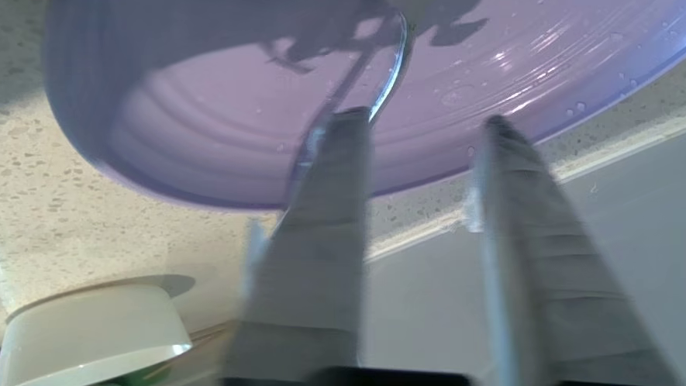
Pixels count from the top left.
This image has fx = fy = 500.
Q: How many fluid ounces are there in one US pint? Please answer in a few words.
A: 16 US fluid ounces
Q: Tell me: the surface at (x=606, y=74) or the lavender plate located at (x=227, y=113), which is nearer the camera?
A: lavender plate located at (x=227, y=113)
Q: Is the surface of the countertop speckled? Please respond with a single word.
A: Yes
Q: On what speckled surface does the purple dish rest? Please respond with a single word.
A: Countertop
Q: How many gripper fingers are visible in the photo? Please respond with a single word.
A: Two
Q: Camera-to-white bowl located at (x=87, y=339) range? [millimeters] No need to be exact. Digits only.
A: 295
